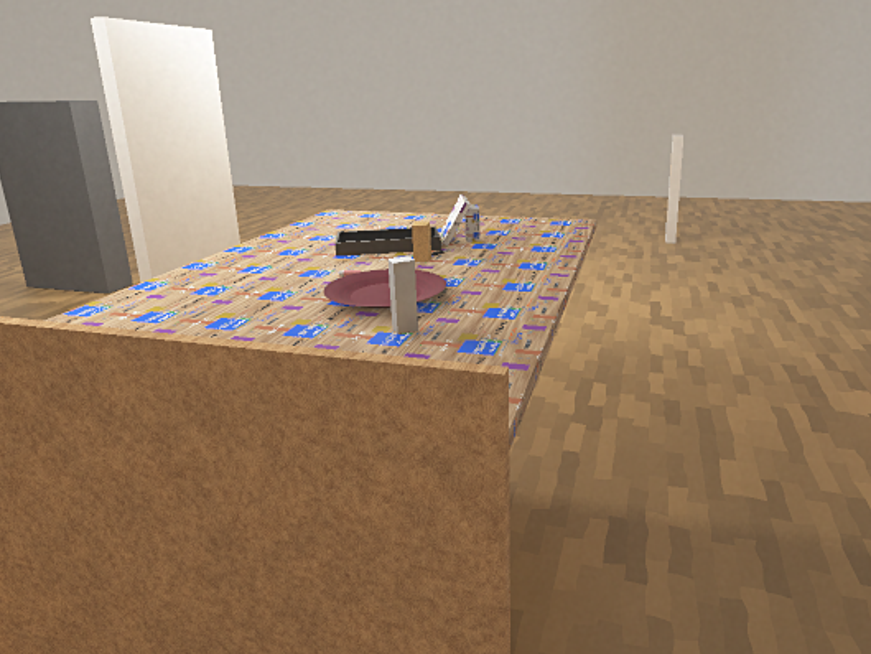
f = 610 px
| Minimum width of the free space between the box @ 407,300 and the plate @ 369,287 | 60 mm |
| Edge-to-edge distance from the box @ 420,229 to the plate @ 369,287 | 129 mm |
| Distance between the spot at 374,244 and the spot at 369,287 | 298 mm |
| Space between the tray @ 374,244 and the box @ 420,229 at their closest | 62 mm |
